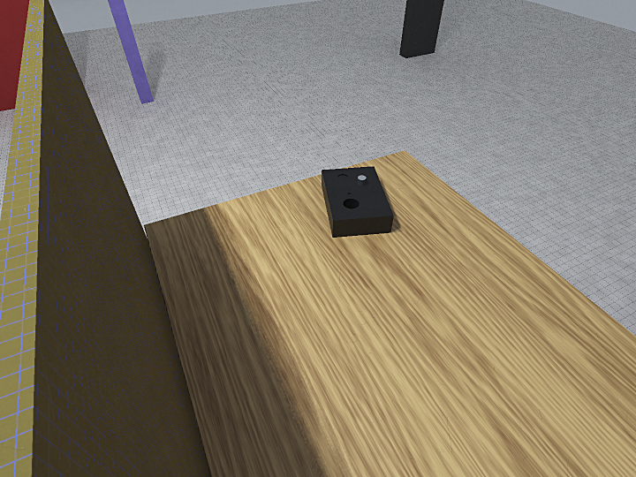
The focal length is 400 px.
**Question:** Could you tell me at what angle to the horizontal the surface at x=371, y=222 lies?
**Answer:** 89 degrees

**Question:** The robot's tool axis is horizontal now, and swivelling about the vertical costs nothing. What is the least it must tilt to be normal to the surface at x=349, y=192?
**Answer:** 90 degrees

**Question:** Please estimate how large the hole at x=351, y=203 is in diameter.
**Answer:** 40 mm

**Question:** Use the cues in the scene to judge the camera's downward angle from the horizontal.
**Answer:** 44 degrees

